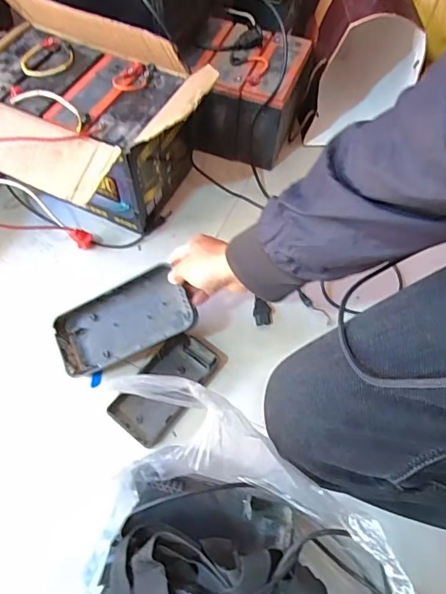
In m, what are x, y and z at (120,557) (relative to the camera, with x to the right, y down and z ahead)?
(-0.109, 0.274, 0.484)

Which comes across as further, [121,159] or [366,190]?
[121,159]

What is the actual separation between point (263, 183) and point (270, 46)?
0.241 meters

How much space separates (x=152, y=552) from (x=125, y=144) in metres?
0.509

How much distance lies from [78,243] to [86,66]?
0.285 m

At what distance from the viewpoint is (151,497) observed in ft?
1.719

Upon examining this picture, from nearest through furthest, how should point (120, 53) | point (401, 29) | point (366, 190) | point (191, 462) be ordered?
point (366, 190), point (191, 462), point (120, 53), point (401, 29)

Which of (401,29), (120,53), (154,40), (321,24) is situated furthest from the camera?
(401,29)

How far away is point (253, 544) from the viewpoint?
57.0 cm

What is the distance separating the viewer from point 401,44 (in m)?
0.970

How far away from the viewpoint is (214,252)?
1.758ft

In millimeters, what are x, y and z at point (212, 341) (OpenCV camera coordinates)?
(-17, 69, 722)

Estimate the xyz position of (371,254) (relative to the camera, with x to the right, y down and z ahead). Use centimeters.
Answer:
(12.2, -3.5, 37.9)

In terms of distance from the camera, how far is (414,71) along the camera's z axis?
2.620 feet

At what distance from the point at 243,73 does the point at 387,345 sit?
0.588 m

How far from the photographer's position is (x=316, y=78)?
0.799 meters

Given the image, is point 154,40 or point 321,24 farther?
point 321,24

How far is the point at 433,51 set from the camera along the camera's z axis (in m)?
0.833

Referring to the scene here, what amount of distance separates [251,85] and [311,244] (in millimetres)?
470

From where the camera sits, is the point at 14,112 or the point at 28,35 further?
the point at 28,35

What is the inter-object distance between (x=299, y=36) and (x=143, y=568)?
2.822 feet

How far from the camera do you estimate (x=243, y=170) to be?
87.8 cm

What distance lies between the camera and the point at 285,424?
0.386 meters
